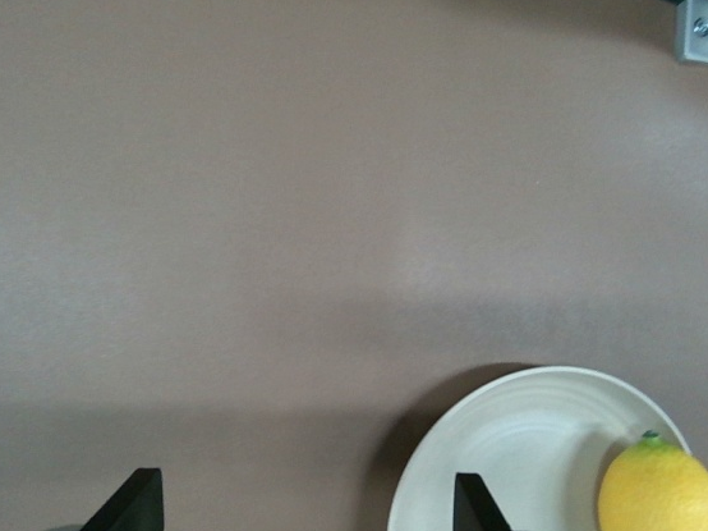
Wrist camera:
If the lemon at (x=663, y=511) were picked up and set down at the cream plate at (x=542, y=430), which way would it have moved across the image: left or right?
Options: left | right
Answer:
left
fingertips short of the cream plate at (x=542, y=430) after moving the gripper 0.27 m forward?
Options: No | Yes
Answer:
No
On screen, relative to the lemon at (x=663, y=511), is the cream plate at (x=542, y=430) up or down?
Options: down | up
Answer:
up
